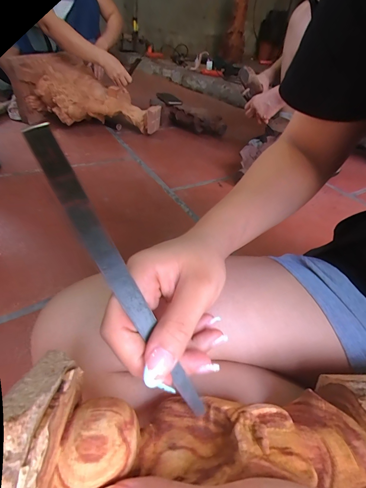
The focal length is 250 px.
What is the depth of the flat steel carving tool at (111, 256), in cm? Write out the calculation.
Edges: (33, 126), (193, 413)
Actual span across the view ≈ 19.3 cm
Span in the image = √((193 - 33)² + (413 - 126)²) = 329 px
Distance = focal length × actual span / span in the image = 250 × 19.3 / 329 = 14.7 cm
